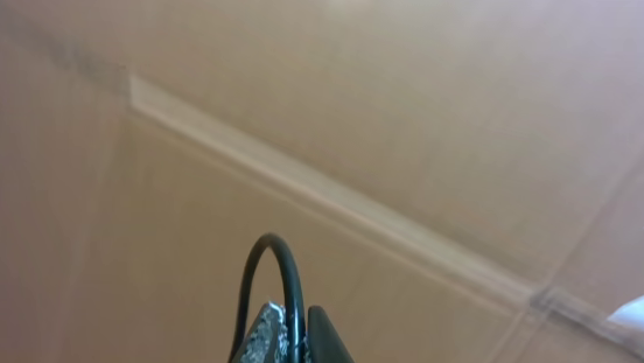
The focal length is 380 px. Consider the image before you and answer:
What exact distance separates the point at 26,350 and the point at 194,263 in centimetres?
30.9

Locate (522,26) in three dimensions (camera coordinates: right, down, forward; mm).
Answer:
(137, -106, 266)

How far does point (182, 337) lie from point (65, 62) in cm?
30.9

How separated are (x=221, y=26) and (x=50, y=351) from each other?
1.488ft

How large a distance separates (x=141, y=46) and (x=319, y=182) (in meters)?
0.210

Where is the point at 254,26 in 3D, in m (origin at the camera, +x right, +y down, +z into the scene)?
(-0.056, -0.129, 0.312)

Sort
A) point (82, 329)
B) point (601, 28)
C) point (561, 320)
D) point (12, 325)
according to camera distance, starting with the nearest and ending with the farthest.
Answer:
point (601, 28) < point (561, 320) < point (82, 329) < point (12, 325)

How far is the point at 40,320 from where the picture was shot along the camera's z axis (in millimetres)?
451

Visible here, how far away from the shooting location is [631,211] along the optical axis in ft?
0.879

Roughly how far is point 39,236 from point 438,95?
46.1 centimetres

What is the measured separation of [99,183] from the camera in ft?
1.268

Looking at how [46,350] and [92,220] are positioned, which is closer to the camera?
[92,220]

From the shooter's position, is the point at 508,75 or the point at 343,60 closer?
the point at 508,75

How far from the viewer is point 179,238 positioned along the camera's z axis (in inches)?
14.56

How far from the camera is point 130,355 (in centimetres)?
41.8

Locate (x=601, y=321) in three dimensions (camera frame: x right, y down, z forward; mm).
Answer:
(205, 103, 286)

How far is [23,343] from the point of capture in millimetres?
465

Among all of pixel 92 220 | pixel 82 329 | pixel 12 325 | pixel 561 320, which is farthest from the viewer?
pixel 12 325

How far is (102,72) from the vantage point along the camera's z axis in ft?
1.181

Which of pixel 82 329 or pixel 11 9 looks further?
pixel 82 329

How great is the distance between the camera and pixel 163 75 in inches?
13.46

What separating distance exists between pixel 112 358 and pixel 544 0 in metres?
0.541

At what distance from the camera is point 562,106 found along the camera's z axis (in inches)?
10.51
